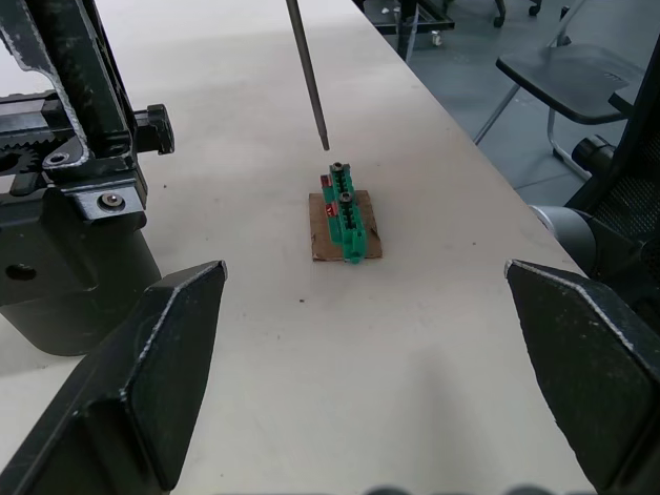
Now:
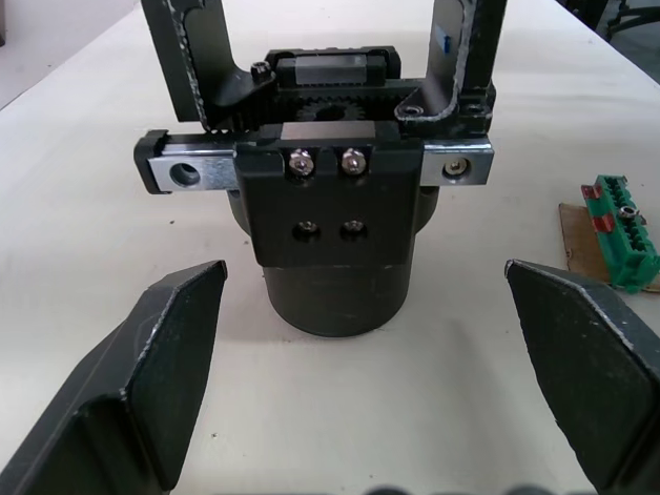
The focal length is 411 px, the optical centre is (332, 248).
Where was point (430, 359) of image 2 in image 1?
hidden
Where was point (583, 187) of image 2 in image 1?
[322, 177]
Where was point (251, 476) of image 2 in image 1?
out of view
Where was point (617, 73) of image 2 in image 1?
[385, 61]
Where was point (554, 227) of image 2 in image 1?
[303, 215]
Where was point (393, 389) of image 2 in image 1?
hidden
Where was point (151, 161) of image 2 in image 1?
out of view
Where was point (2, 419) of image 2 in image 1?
out of view
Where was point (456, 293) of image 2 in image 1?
hidden
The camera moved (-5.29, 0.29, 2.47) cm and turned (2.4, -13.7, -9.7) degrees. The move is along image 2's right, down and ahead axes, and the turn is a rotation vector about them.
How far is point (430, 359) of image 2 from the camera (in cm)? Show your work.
In image 1: hidden, so can't triangulate
Estimated depth: about 11.7 cm
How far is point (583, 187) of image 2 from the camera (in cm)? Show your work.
In image 1: (322, 177)
Lens distortion: small
Without the rotation = (322, 177) rotated by (-2.4, 13.7, 9.7) degrees = (432, 201)
Disparity in x = 432 - 583 = -151 px
Pixels from centre = 432 - 332 = 100 px
Depth = (focal length * move right - pixels from centre * move ahead) / disparity = (411 * (-5.29) - 100 * 2.47) / (-151) = (-2174.19 - 247) / (-151) = -2421.19 / (-151) = 16.0 cm
